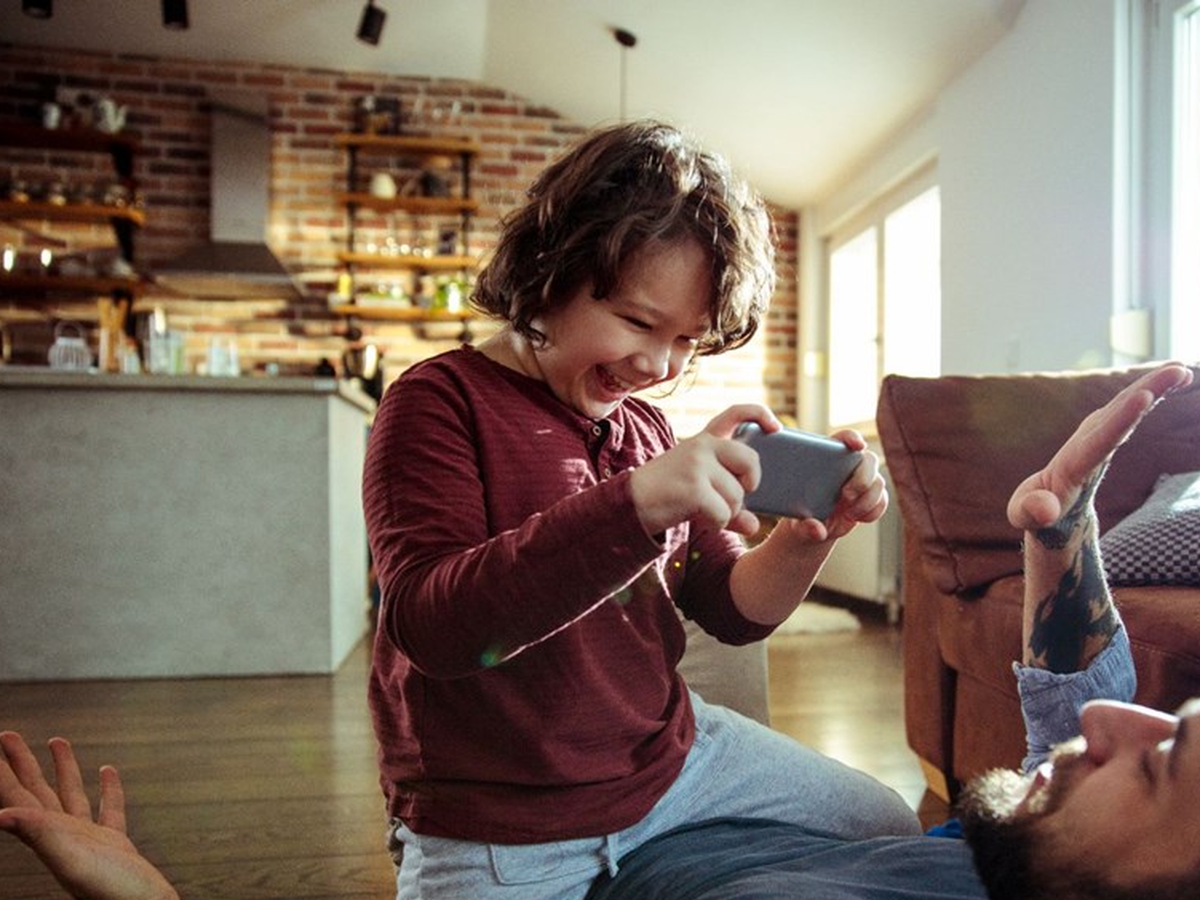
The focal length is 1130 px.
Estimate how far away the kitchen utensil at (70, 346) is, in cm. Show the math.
Endpoints: (70, 322), (70, 371)
Actual size ≈ 20.2 cm
Size in the image = 371 - 322 = 49 px
Depth = focal length × actual size / size in the image = 1130 × 20.2 / 49 = 465.8 cm
